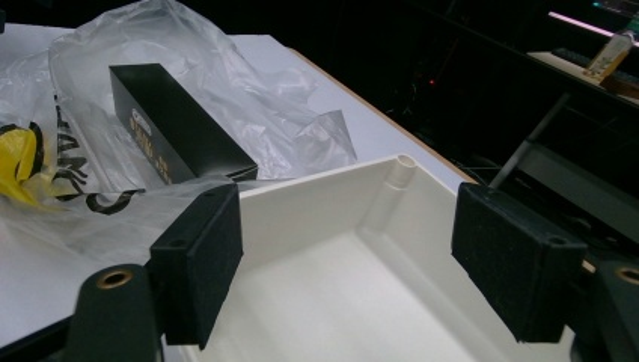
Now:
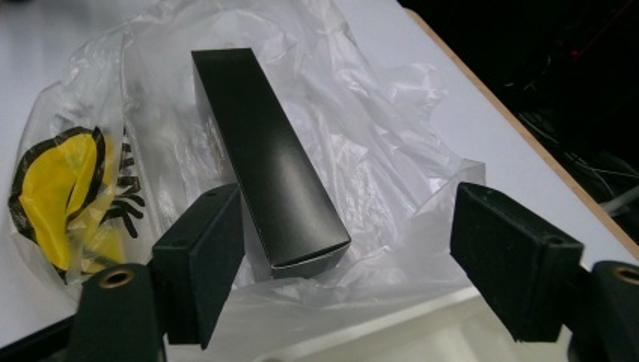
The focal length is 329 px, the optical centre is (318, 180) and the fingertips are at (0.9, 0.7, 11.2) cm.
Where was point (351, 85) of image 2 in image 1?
[246, 87]
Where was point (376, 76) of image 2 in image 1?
[263, 79]
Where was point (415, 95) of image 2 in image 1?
[295, 90]
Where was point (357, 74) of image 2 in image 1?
[249, 81]
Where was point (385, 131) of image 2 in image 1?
[275, 112]
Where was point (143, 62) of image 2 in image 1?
[69, 74]
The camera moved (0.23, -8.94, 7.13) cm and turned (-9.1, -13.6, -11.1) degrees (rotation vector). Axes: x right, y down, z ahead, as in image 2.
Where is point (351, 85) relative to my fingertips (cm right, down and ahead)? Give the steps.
Same point in image 1: (246, 87)
Lens distortion: small
With the camera's turn undone = (246, 87) rotated by (9.1, 13.6, 11.1) degrees = (348, 24)
Disparity in y = 24 - 85 = -61 px
Pixels from centre = 24 - 180 = -156 px
Depth = (focal length * move down - pixels from centre * move ahead) / disparity = (329 * (-8.94) - (-156) * 7.13) / (-61) = (-2941.26 - (-1112.28)) / (-61) = -1828.98 / (-61) = 30.0 cm
Right of the camera = (x - centre x) * depth / focal length = (351 - 318) * 30.0 / 329 = 3.0 cm
Down from the camera = (y - centre y) * depth / focal length = (85 - 180) * 30.0 / 329 = -8.7 cm
From the fingertips = (right, down, depth) - fingertips = (3.0, -8.7, 30.0) - (0.9, 0.7, 11.2) = (2.1, -9.4, 18.8) cm
Between the fingers? no
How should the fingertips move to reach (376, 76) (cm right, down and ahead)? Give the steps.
Same point in image 1: (263, 79)
Lens distortion: small
With the camera's turn undone = (263, 79) rotated by (9.1, 13.6, 11.1) degrees = (367, 17)
Disparity in y = 17 - 76 = -59 px
Pixels from centre = 17 - 180 = -163 px
Depth = (focal length * move down - pixels from centre * move ahead) / disparity = (329 * (-8.94) - (-163) * 7.13) / (-59) = (-2941.26 - (-1162.19)) / (-59) = -1779.07 / (-59) = 30.2 cm
Right of the camera = (x - centre x) * depth / focal length = (376 - 318) * 30.2 / 329 = 5.3 cm
Down from the camera = (y - centre y) * depth / focal length = (76 - 180) * 30.2 / 329 = -9.5 cm
From the fingertips = (right, down, depth) - fingertips = (5.3, -9.5, 30.2) - (0.9, 0.7, 11.2) = (4.4, -10.2, 19.0) cm
Between the fingers? no
